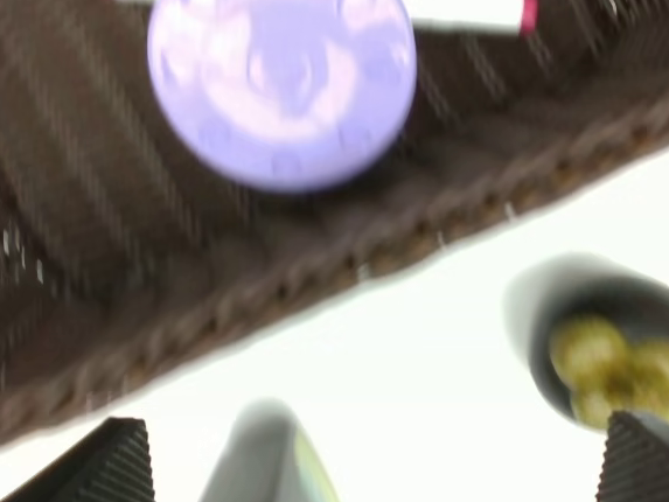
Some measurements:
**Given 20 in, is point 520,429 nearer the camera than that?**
yes

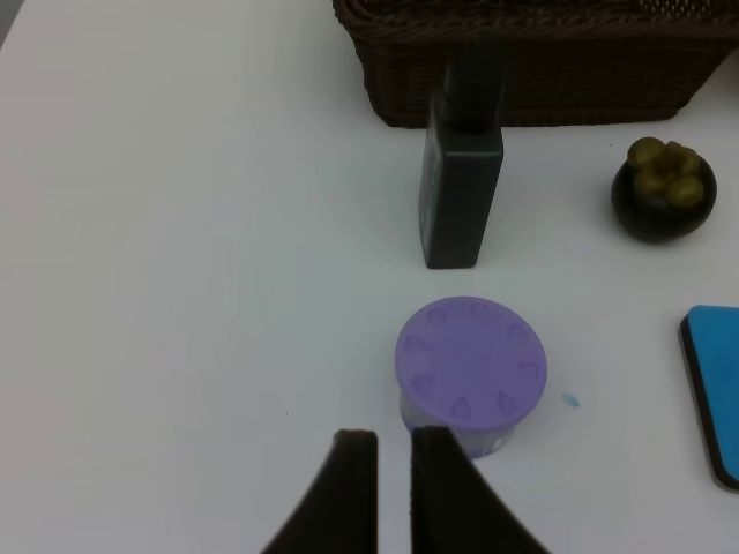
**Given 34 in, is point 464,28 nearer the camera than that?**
yes

